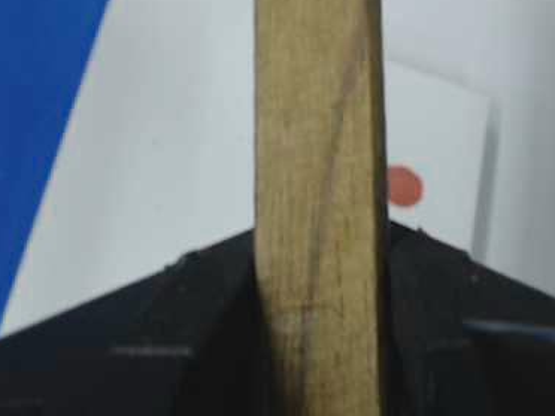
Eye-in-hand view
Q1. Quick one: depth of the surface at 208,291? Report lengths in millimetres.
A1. About 106 mm.

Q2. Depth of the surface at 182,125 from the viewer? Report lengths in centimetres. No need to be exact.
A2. About 35 cm.

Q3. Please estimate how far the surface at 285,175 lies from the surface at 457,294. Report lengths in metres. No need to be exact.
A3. About 0.03 m.

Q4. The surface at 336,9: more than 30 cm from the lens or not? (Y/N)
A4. N.

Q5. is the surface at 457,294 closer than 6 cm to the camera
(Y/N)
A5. N.

